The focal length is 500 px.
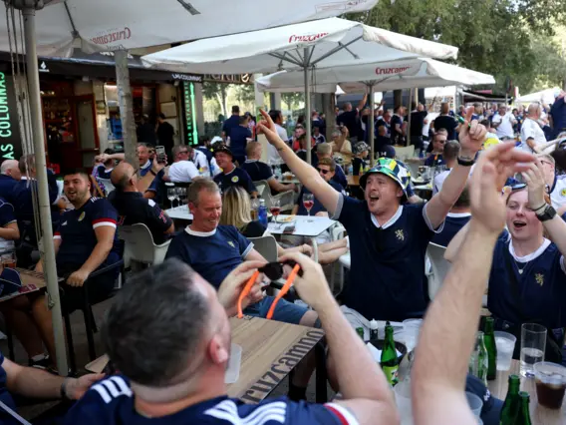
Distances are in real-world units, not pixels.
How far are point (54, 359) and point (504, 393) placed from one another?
3328mm

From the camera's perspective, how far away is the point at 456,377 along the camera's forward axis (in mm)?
1009

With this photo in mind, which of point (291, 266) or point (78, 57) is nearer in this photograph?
point (291, 266)

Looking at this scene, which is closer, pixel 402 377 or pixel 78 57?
pixel 402 377

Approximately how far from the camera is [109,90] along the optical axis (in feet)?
45.8

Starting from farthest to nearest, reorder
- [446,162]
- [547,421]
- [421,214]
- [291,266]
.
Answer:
[446,162]
[421,214]
[547,421]
[291,266]

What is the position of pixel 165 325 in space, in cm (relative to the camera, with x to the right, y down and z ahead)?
(-27, 26, 113)

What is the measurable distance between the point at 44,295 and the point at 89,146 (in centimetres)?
1078

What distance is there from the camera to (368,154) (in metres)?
10.8

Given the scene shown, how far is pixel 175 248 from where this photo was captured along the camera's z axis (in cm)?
357

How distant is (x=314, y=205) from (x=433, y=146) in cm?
484

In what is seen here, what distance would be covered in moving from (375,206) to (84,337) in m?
3.15

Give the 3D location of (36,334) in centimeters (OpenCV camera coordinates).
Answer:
(-201, 100, 407)

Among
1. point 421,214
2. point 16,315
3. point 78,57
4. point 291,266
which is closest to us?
point 291,266

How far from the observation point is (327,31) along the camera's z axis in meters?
5.09

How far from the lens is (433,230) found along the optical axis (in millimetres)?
3106

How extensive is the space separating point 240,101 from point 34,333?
57.3ft

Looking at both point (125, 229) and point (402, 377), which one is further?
point (125, 229)

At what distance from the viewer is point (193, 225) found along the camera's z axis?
363 centimetres

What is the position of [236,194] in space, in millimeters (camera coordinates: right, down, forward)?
(-400, -160, 4292)

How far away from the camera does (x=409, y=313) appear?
311cm

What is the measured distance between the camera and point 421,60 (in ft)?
26.8

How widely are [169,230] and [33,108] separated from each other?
2533 mm
